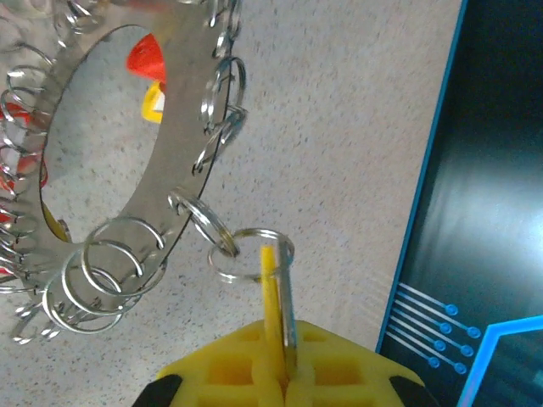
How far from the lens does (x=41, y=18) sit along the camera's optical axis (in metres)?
0.162

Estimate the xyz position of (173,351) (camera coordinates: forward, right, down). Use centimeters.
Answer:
(29.4, -8.8, 12.9)

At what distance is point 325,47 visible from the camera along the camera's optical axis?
0.957 feet

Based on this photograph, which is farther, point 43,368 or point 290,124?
point 290,124

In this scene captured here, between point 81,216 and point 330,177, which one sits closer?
point 81,216

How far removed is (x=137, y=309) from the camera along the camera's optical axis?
256 mm

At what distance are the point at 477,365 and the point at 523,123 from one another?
37.2 centimetres

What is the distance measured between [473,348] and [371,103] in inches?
16.77

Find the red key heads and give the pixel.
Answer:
(146,58)

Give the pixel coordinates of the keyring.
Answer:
(185, 111)

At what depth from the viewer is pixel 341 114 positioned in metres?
0.337

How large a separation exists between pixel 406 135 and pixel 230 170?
0.917ft

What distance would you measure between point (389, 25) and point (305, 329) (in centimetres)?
35.7

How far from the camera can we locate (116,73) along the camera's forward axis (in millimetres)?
192

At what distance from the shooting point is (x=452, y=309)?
53.4 centimetres

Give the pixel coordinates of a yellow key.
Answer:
[270, 275]

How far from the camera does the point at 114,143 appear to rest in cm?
20.4

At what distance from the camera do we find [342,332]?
0.513 m

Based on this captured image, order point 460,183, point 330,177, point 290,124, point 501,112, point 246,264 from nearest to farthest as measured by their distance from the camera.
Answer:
point 290,124 → point 246,264 → point 330,177 → point 501,112 → point 460,183

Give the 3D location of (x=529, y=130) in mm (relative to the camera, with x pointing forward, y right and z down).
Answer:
(419, 328, -98)
